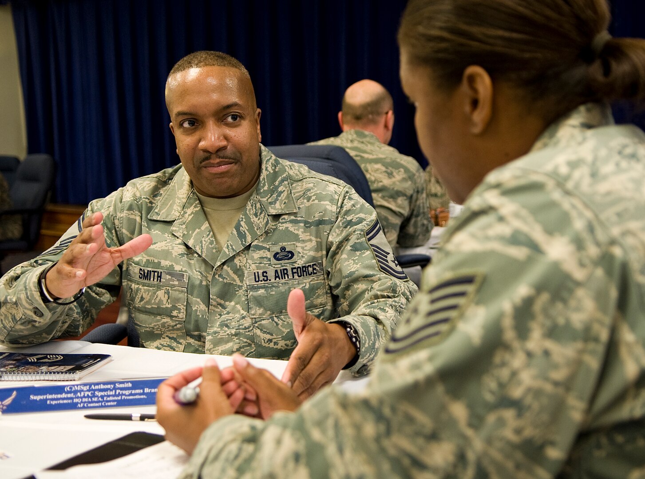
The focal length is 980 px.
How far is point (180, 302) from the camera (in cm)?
264.2
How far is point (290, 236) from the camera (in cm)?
268.4
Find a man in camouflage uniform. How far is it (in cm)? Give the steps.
Pixel: (384, 163)
Edges: (351, 85), (418, 245)
Span in pixels = sqrt((418 - 351)^2 + (245 - 85)^2) = 173 px
Real span ≈ 75.0 cm
Distance = focal length * real span / span in pixels = 980 * 75.0 / 173 = 424.9 cm
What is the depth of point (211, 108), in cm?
269.6
